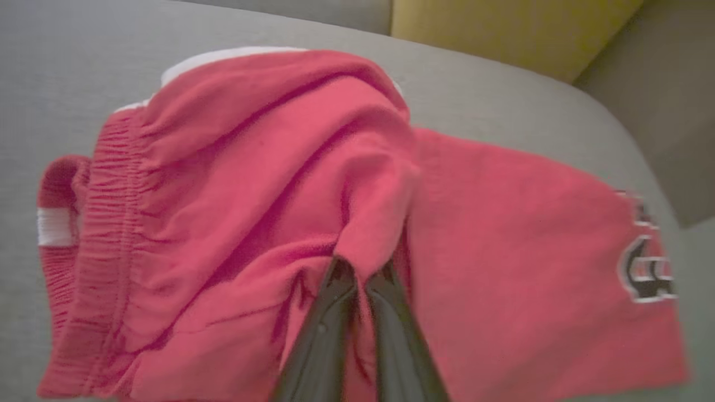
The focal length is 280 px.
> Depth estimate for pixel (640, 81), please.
Roughly 0.342 meters.
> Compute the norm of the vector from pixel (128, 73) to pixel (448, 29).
~0.379 meters
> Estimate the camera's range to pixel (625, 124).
About 0.358 meters.
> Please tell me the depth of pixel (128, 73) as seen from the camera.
The camera is 0.210 meters from pixel (128, 73).
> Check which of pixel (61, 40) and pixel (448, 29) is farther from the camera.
Pixel (448, 29) is further away.
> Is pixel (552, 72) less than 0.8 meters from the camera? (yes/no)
Yes
